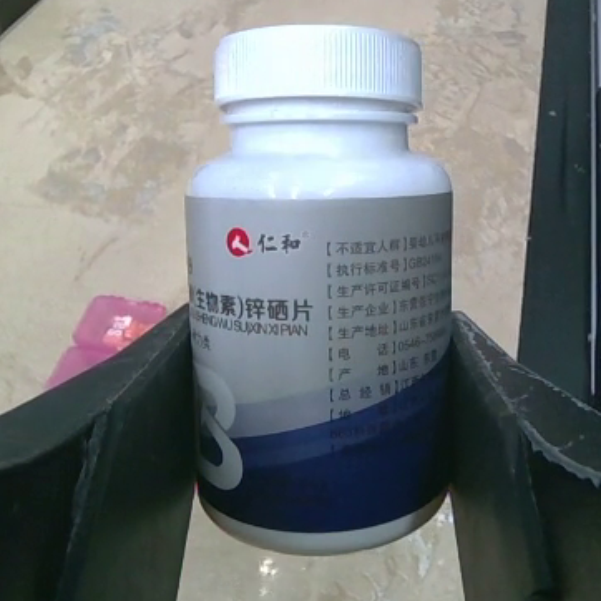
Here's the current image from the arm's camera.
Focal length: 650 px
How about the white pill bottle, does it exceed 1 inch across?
yes
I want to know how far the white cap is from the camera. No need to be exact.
4 inches
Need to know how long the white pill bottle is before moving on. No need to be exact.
3 inches
